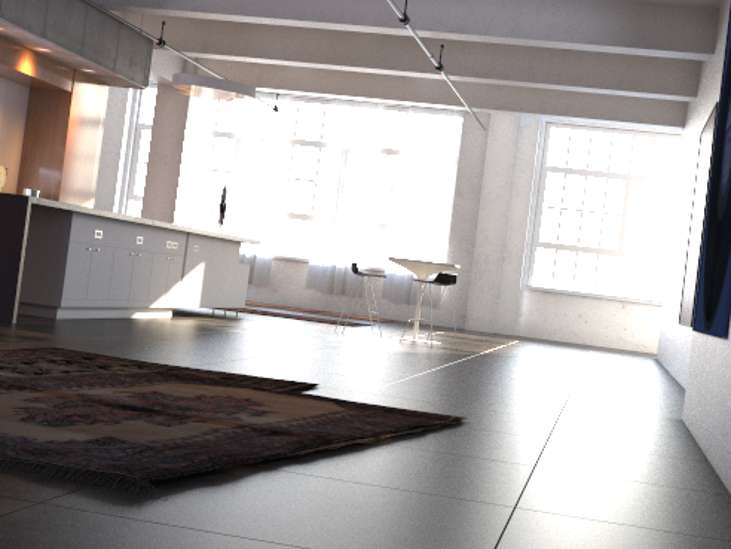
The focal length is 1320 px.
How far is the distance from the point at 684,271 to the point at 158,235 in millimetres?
5979

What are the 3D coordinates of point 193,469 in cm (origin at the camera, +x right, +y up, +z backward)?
(-51, -58, -390)

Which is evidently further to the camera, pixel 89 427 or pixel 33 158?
pixel 33 158

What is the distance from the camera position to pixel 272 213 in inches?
926

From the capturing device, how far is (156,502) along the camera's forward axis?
11.4 feet

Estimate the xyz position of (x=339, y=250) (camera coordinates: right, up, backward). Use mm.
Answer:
(-463, 423, -23226)

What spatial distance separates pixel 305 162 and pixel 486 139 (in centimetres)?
329

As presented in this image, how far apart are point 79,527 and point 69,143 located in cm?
1316

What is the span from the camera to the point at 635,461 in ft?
19.1

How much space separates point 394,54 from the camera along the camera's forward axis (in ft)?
57.7

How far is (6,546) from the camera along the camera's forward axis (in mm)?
2763

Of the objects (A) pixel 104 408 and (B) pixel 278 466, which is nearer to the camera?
(B) pixel 278 466

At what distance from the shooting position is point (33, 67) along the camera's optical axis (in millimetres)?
14531

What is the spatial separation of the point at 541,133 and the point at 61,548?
815 inches

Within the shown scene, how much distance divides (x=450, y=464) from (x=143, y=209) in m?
16.7

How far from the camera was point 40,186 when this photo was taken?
15.7 metres

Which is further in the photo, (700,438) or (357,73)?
(357,73)

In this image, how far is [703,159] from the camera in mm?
13554

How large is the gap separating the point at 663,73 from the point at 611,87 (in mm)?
673

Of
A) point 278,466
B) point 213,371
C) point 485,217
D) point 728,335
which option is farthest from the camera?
point 485,217

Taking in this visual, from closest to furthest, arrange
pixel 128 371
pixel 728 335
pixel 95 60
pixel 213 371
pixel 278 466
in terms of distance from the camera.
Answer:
pixel 278 466
pixel 728 335
pixel 128 371
pixel 213 371
pixel 95 60

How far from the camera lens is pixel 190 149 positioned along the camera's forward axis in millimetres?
21355

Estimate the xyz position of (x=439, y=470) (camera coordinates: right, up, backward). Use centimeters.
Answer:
(26, -70, -475)
